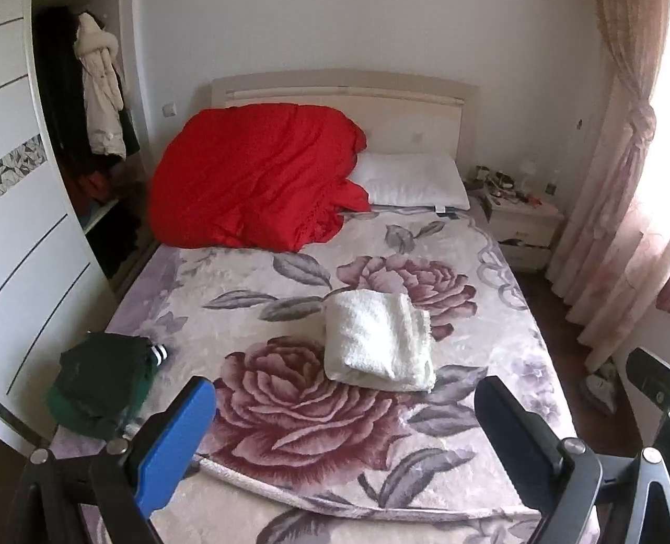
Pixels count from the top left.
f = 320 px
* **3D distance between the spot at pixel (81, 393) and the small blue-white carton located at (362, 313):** Small blue-white carton not visible.
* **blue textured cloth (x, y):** No blue textured cloth in this image.
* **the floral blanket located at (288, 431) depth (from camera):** 26.2 inches.
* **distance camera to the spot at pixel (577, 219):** 55.3 inches.
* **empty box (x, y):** Not in frame.
